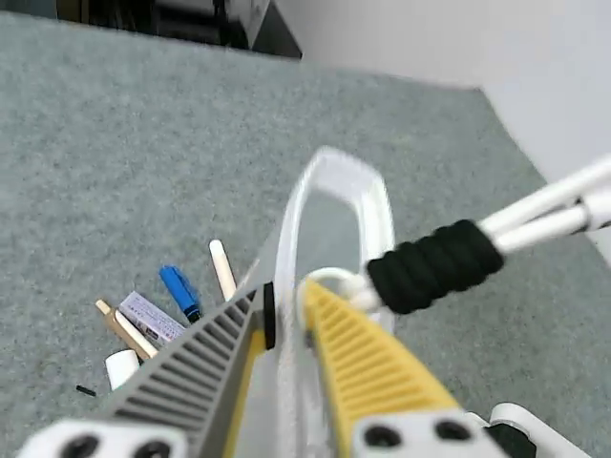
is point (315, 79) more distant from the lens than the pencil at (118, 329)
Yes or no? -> Yes.
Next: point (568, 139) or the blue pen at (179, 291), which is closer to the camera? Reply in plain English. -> When point (568, 139) and the blue pen at (179, 291) are compared by distance to the camera, the closer is the blue pen at (179, 291).
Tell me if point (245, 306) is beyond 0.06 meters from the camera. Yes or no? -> Yes.
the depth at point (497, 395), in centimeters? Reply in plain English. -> In camera coordinates, point (497, 395) has a depth of 41.5 centimeters.
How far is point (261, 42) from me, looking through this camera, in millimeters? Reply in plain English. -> The depth of point (261, 42) is 1589 millimeters.
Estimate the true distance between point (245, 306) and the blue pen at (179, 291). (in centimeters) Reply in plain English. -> The direct distance between point (245, 306) and the blue pen at (179, 291) works out to 23.2 centimeters.
